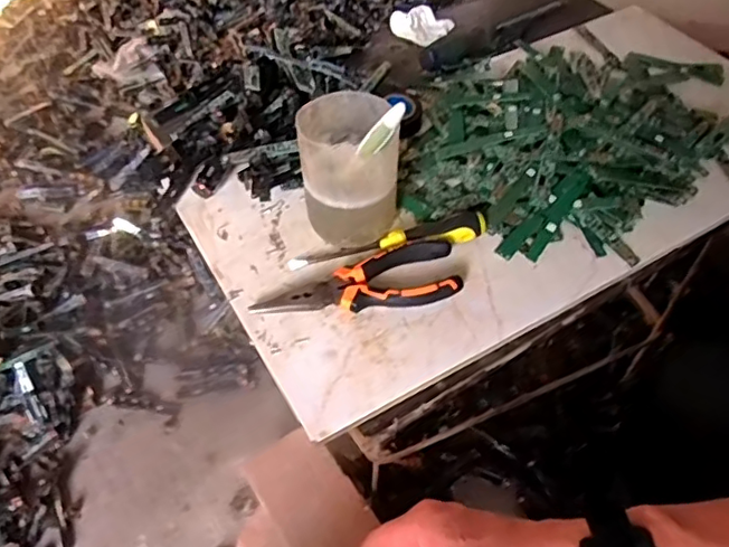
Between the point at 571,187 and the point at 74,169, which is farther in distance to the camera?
the point at 74,169

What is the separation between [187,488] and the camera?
85.5 centimetres

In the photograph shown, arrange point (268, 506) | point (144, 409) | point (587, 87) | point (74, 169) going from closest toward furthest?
point (587, 87) → point (268, 506) → point (144, 409) → point (74, 169)

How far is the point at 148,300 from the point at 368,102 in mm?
644

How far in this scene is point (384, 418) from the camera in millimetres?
440

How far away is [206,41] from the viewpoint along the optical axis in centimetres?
136.1

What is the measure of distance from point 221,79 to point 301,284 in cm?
27.7

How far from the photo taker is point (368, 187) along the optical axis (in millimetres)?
467

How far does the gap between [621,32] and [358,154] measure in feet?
1.395

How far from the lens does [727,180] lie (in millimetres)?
563

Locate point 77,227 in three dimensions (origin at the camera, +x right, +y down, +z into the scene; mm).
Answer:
(-490, -78, 1099)

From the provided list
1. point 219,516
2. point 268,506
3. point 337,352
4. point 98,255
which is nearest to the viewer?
point 337,352

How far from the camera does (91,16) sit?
1400 millimetres

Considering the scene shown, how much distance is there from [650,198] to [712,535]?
31.3 centimetres

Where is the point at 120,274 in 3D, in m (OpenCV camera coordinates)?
(-0.382, 0.002, 1.007)

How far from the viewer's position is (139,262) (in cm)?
102.3

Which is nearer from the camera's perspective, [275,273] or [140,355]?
[275,273]

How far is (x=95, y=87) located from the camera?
129.9 cm

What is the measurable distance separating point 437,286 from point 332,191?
0.106 metres

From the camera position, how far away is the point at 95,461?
85.9cm

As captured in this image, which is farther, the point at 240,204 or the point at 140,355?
the point at 140,355

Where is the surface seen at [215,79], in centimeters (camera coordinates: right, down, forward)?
(-15.1, -19.6, 65.1)

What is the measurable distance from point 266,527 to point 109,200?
0.659 meters
